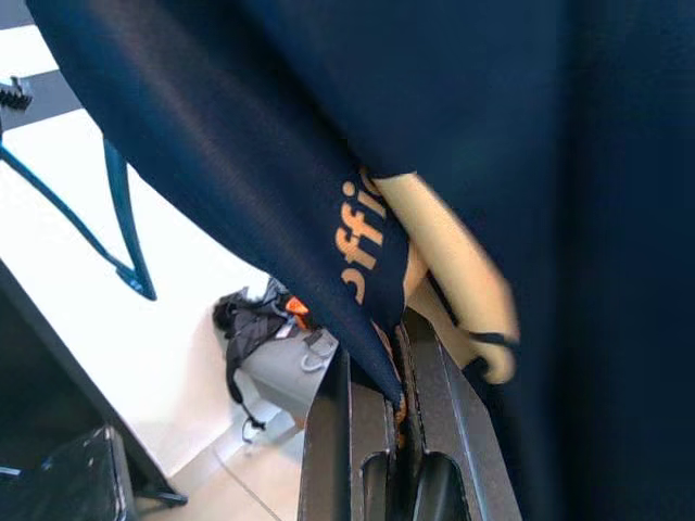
the point at (276, 301) camera distance:
98.5 cm
the point at (267, 322) distance from viewpoint:
97.3 cm
measured depth of the point at (340, 437):
6.7 cm
